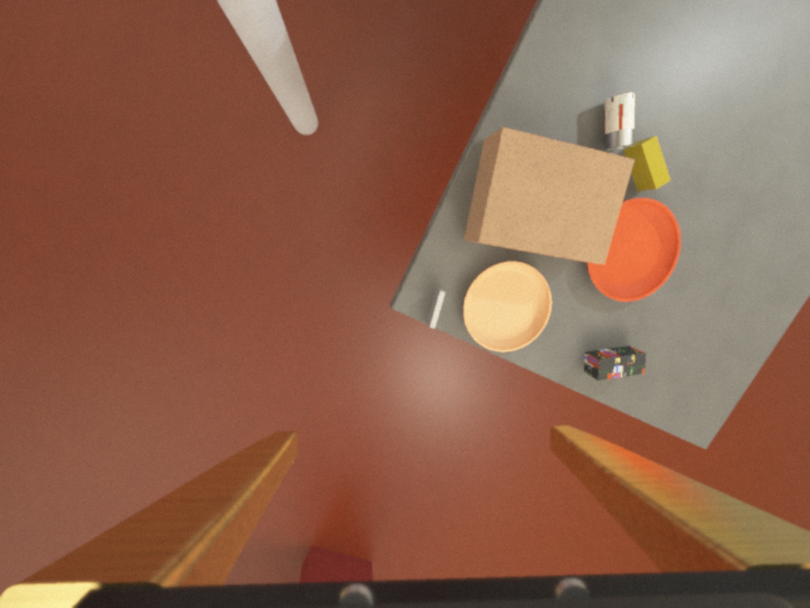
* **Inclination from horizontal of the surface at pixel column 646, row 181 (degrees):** 90 deg
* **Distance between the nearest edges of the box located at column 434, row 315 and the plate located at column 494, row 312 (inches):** 1.2 inches
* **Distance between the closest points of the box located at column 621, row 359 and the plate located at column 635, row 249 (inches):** 3.1 inches
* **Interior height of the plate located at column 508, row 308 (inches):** 0.5 inches
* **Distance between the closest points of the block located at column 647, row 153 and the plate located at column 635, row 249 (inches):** 0.4 inches
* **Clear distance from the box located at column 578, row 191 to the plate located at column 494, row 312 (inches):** 0.6 inches
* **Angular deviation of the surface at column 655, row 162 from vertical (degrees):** 89 deg
